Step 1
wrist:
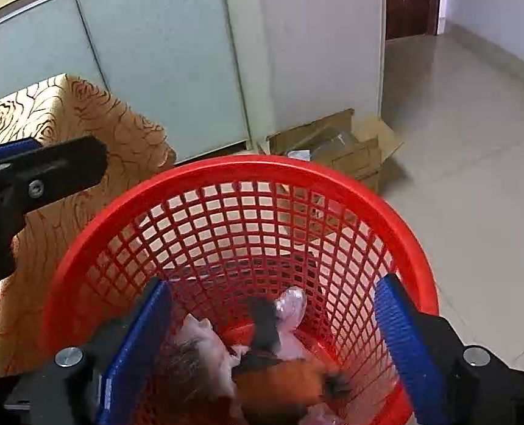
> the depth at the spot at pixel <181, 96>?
105.5 centimeters.
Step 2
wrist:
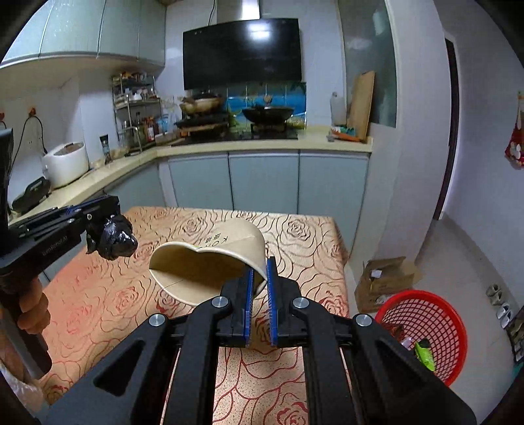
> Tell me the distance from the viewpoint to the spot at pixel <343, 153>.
92.8 centimeters.
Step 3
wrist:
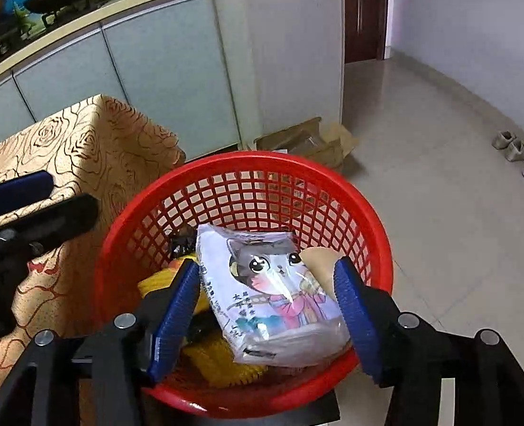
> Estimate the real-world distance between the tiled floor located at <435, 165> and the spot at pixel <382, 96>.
61.7 centimeters.
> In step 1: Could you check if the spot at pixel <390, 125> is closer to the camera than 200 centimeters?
Yes.
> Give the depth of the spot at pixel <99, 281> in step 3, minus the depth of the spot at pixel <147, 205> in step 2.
-80.2 centimeters.
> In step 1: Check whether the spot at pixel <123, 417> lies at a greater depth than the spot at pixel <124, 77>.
No.
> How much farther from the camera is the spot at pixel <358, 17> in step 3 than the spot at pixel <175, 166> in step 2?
53.0 centimeters.
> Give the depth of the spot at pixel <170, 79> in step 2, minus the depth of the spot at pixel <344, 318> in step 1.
95.4 centimeters.
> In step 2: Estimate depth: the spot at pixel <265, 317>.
26.4 centimeters.
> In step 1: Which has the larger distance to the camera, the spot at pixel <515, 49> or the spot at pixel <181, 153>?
The spot at pixel <515, 49>.
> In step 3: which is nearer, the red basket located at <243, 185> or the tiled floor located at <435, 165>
The red basket.
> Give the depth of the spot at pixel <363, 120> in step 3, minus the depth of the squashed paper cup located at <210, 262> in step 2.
120.1 centimeters.
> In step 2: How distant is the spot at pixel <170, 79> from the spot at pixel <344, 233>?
172.9 centimeters.
